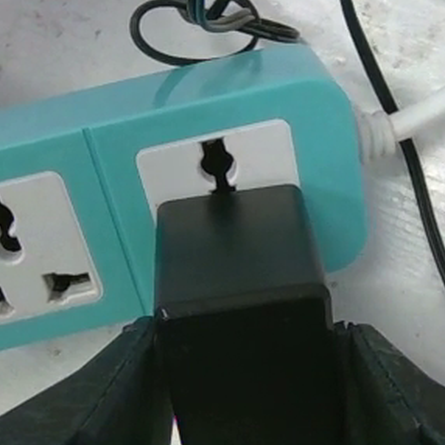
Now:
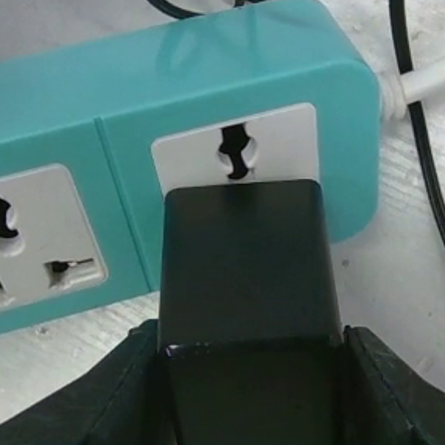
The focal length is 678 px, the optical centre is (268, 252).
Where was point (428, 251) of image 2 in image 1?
[416, 271]
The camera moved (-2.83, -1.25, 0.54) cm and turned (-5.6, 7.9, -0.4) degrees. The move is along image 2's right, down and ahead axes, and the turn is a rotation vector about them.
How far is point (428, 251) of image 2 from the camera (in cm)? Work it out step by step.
Match in image 1: (416, 271)
Lens distortion: small
Corrected for the turn = (416, 271) rotated by (5.6, -7.9, 0.4) degrees = (321, 206)
Disparity in x = 321 − 428 = -107 px
Pixels from centre = 321 − 268 = 53 px
Depth = (focal length × move right − pixels from centre × move ahead) ÷ disparity = (678 × (-2.83) − 53 × 0.54) ÷ (-107) = (-1918.74 − 28.62) ÷ (-107) = -1947.36 ÷ (-107) = 18.2 cm
